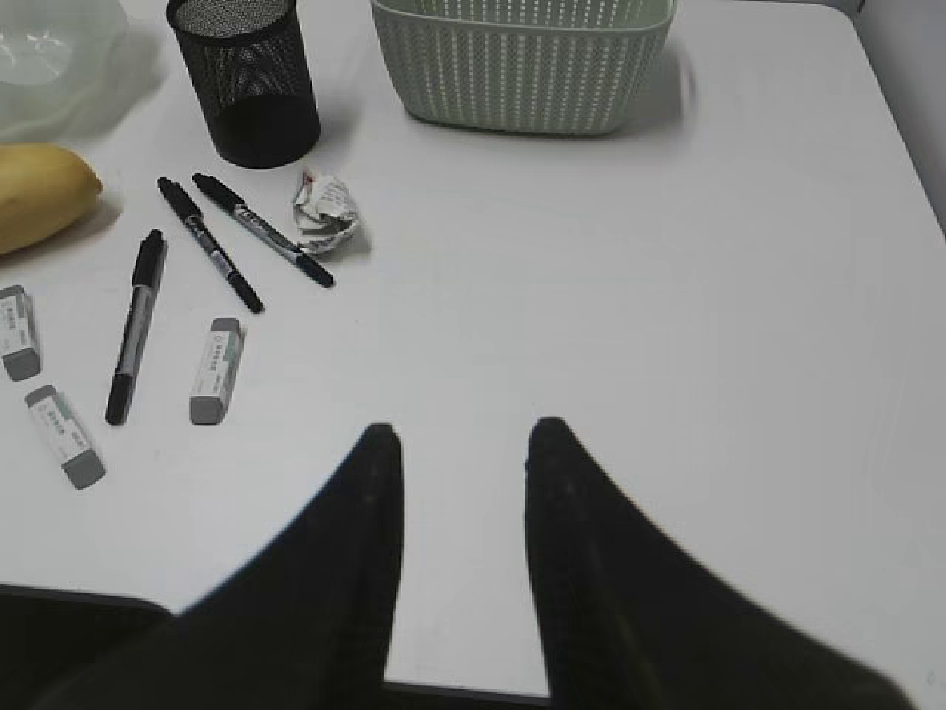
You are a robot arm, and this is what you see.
Left or right: where is the eraser seen at [215, 380] relative to the jaws? left
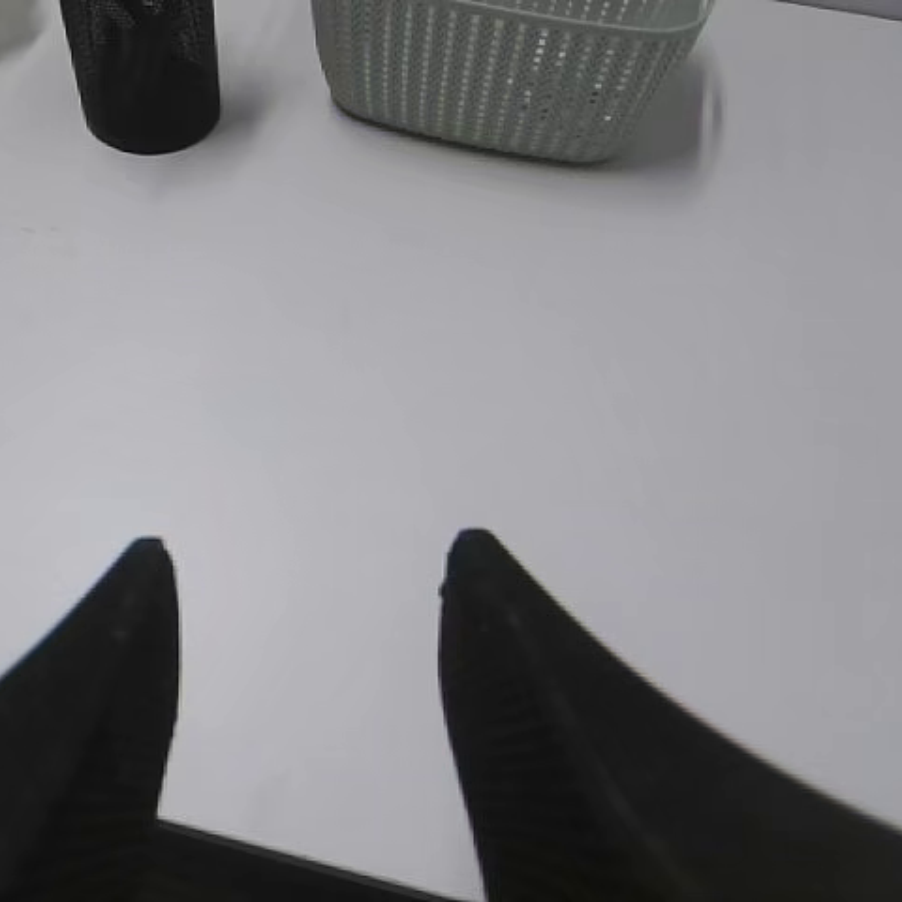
Left or right: where is the basket seen at [553, 79] relative to the jaws? right
